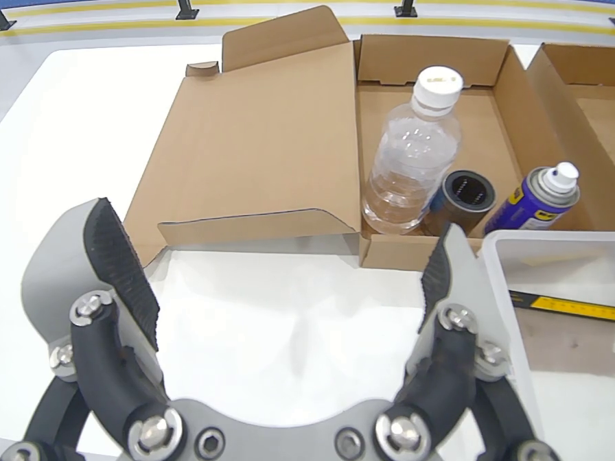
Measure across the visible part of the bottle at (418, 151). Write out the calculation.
Actual span ≈ 6.0 cm
Endpoints: (380, 140), (452, 161)
Span in the image = sqrt((452 - 380)^2 + (161 - 140)^2) = 75 px
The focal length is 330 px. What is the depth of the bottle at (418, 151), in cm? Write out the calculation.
Distance from the camera = focal length * actual span / span in the image = 330 * 6.0 / 75 = 26.4 cm
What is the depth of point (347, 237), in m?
0.36
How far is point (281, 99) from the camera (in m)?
0.43
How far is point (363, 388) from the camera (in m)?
0.29
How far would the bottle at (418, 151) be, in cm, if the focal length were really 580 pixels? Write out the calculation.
Distance from the camera = focal length * actual span / span in the image = 580 * 6.0 / 75 = 46.4 cm
